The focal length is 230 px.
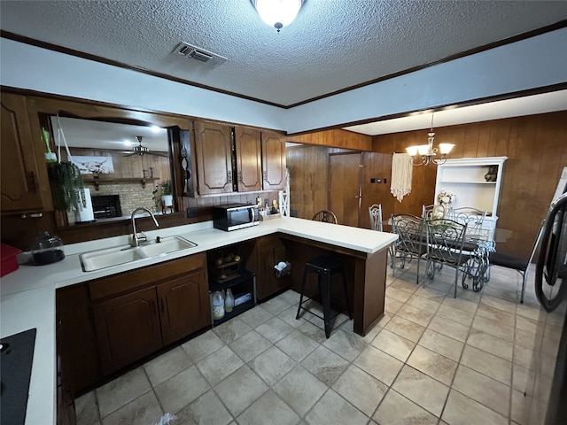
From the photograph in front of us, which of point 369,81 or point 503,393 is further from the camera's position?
point 369,81

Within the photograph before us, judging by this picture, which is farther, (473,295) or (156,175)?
(473,295)

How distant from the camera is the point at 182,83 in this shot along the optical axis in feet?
7.27

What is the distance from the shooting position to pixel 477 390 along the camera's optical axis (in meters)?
1.60

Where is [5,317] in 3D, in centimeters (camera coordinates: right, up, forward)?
(-128, -48, 106)

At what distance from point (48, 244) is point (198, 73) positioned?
179 cm

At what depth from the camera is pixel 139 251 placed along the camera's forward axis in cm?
203

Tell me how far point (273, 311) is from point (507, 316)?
2.43 meters

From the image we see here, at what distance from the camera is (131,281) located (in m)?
1.70

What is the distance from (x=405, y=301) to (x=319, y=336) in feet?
4.06

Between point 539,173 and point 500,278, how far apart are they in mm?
1719

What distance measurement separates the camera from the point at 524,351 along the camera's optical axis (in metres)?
1.92

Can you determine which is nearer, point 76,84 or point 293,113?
point 76,84

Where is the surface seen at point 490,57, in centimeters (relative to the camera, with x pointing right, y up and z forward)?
(147, 110, 165)

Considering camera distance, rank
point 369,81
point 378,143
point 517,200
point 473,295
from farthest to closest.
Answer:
point 378,143 > point 517,200 > point 473,295 > point 369,81

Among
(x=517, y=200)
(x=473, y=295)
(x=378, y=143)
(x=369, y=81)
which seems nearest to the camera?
(x=369, y=81)

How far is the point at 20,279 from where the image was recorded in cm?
145

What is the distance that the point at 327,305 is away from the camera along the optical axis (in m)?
2.12

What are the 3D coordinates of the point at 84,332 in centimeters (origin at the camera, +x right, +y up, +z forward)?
(-135, -81, 156)

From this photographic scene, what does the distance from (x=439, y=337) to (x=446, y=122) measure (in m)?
3.48

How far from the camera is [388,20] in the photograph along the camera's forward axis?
1360 mm

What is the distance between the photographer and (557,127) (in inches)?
129

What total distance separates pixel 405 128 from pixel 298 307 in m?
3.97
